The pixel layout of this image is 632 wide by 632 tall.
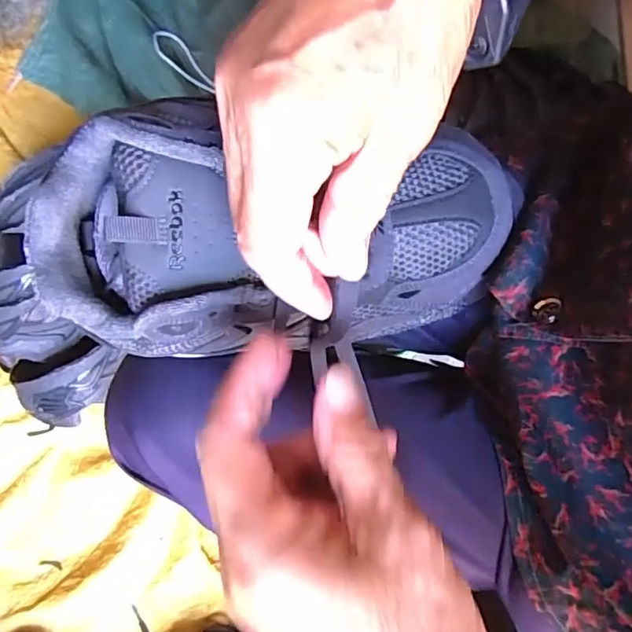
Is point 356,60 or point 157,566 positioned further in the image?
point 157,566

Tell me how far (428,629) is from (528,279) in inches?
7.20

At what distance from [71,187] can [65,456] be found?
0.542 meters

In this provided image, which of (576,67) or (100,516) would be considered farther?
(576,67)

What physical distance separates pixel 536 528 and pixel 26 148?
83.5cm

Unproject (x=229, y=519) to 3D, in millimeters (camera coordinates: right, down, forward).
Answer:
(-27, 63, 171)

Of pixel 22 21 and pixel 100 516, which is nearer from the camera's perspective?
pixel 100 516

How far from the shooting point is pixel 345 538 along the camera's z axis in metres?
0.171

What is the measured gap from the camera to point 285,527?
0.168 m

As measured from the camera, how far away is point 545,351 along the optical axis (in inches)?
10.70

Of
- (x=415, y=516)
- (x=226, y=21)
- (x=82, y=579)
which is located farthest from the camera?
(x=226, y=21)

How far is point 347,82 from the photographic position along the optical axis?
0.158 meters

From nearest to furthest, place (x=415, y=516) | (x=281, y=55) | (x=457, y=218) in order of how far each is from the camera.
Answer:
1. (x=281, y=55)
2. (x=415, y=516)
3. (x=457, y=218)

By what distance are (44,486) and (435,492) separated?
0.572 metres

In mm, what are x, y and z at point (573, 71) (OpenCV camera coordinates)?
(361, -343, 776)

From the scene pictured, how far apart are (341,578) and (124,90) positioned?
0.800m

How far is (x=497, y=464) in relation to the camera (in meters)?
0.322

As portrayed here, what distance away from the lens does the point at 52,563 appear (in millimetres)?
687

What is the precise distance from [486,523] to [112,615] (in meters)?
0.559

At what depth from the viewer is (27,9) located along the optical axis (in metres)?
0.839

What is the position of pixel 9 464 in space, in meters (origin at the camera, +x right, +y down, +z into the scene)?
(-0.386, 0.187, 0.698)

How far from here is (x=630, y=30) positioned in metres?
1.002

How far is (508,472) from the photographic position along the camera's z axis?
32.0 centimetres
